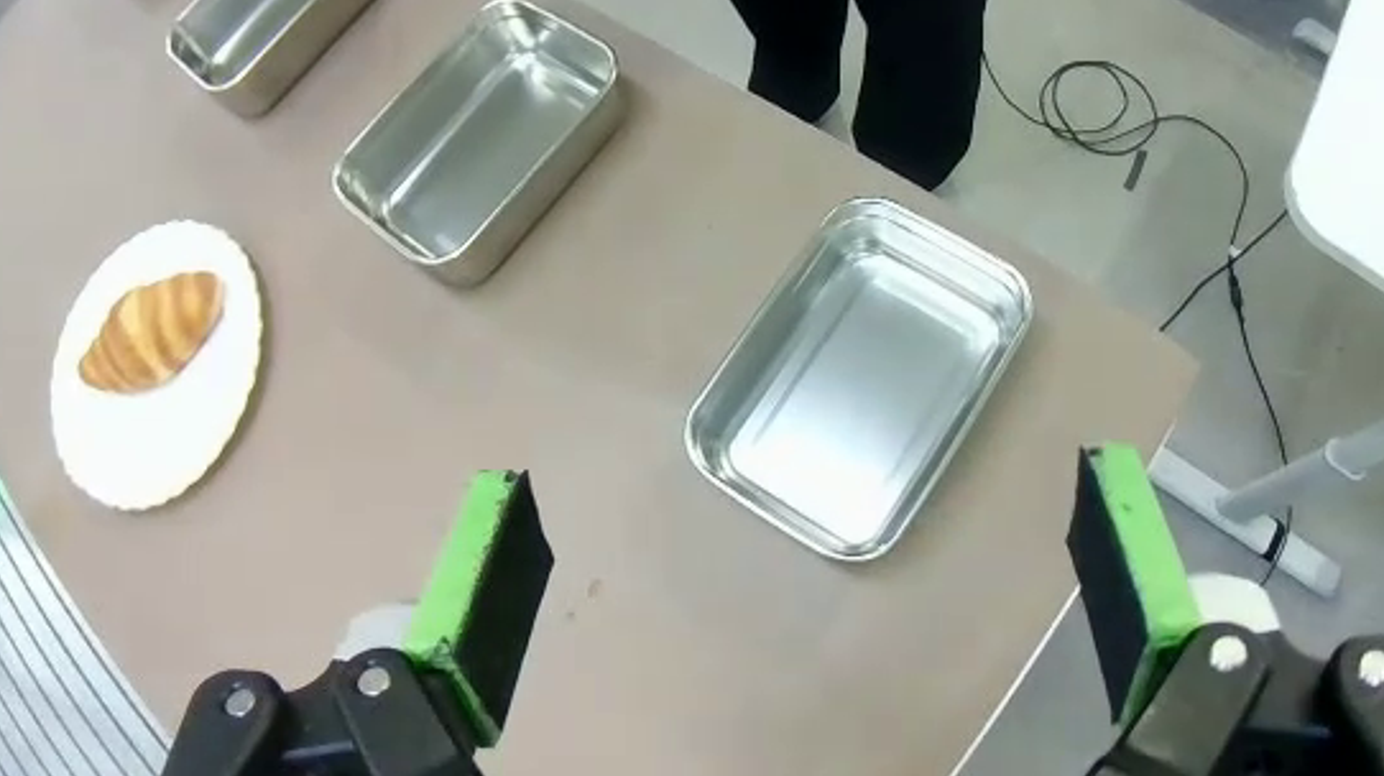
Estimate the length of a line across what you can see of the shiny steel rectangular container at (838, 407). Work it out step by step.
Physical size ≈ 18.8 cm
Edge pixels: (766, 516), (953, 235)
Apparent size = √((953 - 766)² + (516 - 235)²) = 338 px
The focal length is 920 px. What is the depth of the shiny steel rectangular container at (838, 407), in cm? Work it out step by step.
Distance = focal length · physical size / apparent size = 920 · 18.8 / 338 = 51.2 cm
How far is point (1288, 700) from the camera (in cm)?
8.5
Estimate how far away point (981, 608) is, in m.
0.477
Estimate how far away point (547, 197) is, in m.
0.578
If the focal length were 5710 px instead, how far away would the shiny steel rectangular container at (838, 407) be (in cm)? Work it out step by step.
Distance = focal length · physical size / apparent size = 5710 · 18.8 / 338 = 317.6 cm
